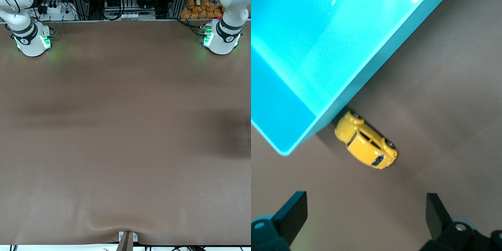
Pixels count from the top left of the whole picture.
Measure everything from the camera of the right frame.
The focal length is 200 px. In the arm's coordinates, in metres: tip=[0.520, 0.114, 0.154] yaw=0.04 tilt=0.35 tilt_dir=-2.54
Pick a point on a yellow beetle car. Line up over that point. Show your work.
Yellow beetle car: at (366, 146)
Going straight down, the gripper lands at: (403, 140)
Error right in the picture ≈ -0.049 m
Error up in the picture ≈ -0.002 m
Picture right, in the arm's axes = (cos(yaw), sin(yaw)) = (cos(0.04), sin(0.04)) = (0.999, 0.040)
Picture up, in the arm's axes = (-sin(yaw), cos(yaw)) = (-0.040, 0.999)
Move = error right * picture right + error up * picture up = -0.049 * (0.999, 0.040) + (-0.002) * (-0.040, 0.999) = (-0.049, -0.004) m
Goal = tip + move = (0.520, 0.114) + (-0.049, -0.004) = (0.471, 0.110) m
Distance to move = sqrt((-0.049)^2 + (-0.004)^2) = 0.049 m
Lined up to begin with (within 0.02 m)? 0.049 >= 0.02, so no
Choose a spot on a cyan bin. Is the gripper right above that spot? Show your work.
Cyan bin: at (305, 68)
Going straight down, the gripper lands at: (403, 140)
Error right in the picture ≈ -0.160 m
Error up in the picture ≈ 0.110 m
Picture right, in the arm's axes = (cos(yaw), sin(yaw)) = (cos(0.04), sin(0.04)) = (0.999, 0.040)
Picture up, in the arm's axes = (-sin(yaw), cos(yaw)) = (-0.040, 0.999)
Move = error right * picture right + error up * picture up = -0.160 * (0.999, 0.040) + 0.110 * (-0.040, 0.999) = (-0.164, 0.103) m
Goal = tip + move = (0.520, 0.114) + (-0.164, 0.103) = (0.356, 0.217) m
Distance to move = sqrt((-0.164)^2 + 0.103^2) = 0.194 m
Lined up (within 0.02 m)? 0.194 >= 0.02, so no
